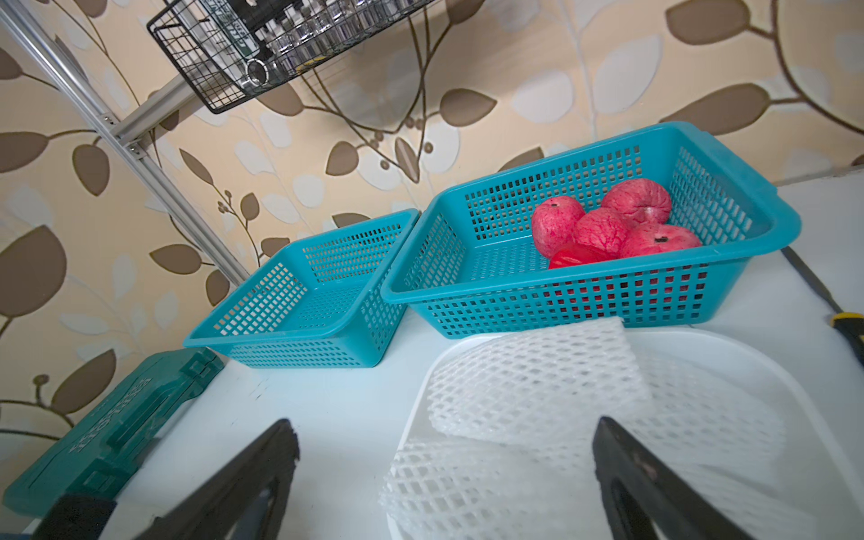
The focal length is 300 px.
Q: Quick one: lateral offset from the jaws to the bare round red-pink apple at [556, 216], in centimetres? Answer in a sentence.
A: The lateral offset of the bare round red-pink apple at [556, 216] from the gripper fingertips is 14.7 cm right.
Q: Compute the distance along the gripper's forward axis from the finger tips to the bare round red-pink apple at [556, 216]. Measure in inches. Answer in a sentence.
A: Measured along the approach axis, the fingertips are short of the bare round red-pink apple at [556, 216] by 12.1 in.
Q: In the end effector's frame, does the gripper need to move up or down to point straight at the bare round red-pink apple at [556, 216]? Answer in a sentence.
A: In the gripper's own frame, pointing straight at the bare round red-pink apple at [556, 216] requires the gripper to move down.
